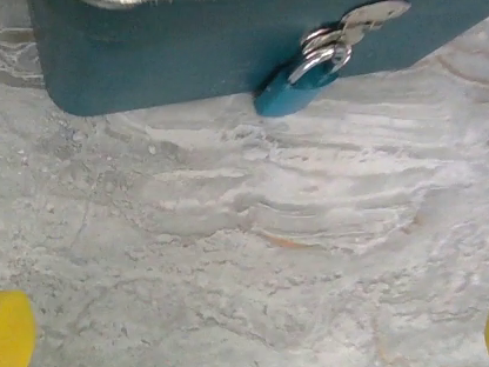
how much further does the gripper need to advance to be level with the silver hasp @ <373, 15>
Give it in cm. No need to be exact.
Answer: Around 7 centimeters forward.
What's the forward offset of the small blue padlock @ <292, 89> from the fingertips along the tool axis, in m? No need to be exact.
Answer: 0.09 meters ahead.
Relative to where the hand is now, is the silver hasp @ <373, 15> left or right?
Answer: Going by the photo, right.
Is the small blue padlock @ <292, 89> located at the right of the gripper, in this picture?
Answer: yes
